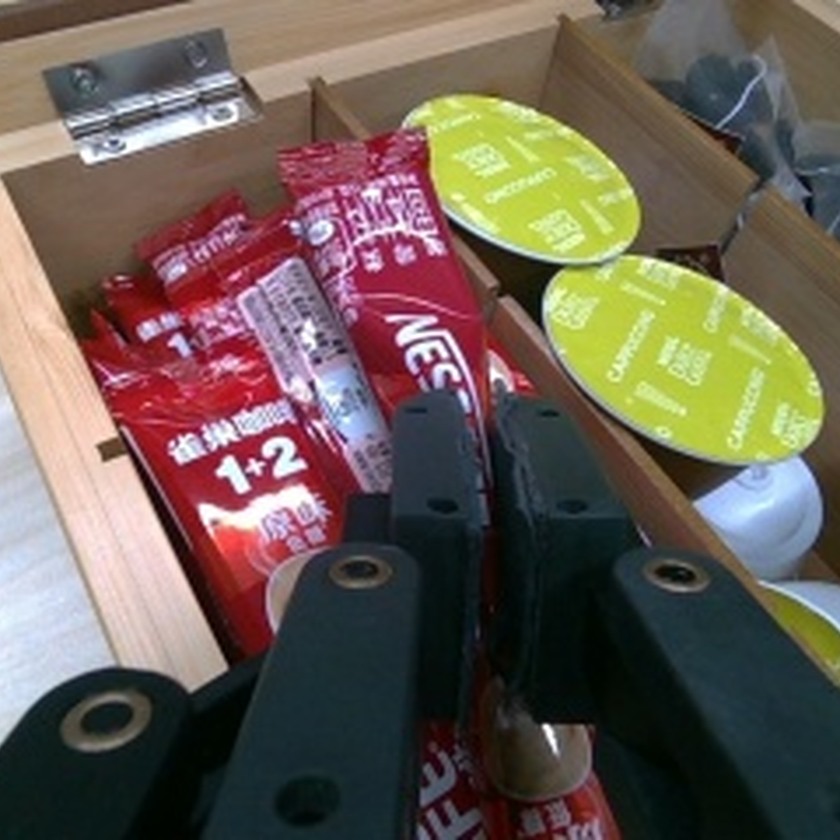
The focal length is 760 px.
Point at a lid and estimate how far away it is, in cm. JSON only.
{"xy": [673, 351], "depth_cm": 13.2}
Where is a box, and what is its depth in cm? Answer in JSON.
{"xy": [344, 61], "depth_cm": 17.2}
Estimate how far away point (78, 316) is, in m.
0.171
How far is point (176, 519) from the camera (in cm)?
11.1
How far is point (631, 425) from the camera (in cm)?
12.0
